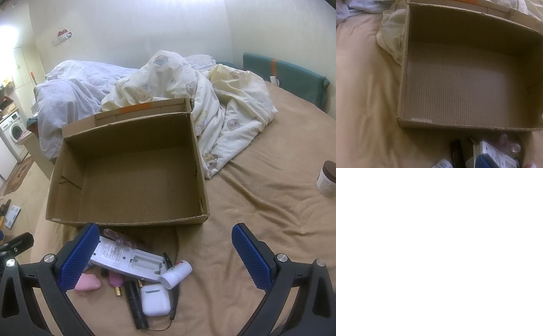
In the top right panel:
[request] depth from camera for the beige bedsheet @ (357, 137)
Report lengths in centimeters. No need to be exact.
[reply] 24 centimeters.
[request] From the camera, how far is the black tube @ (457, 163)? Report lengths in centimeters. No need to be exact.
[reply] 24 centimeters.
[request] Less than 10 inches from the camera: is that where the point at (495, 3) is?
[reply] No.
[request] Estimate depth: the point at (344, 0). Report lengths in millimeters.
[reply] 415 millimeters.
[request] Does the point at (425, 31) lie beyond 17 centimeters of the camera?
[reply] Yes.
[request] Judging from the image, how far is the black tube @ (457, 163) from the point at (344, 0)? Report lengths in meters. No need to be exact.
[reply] 0.53 meters.
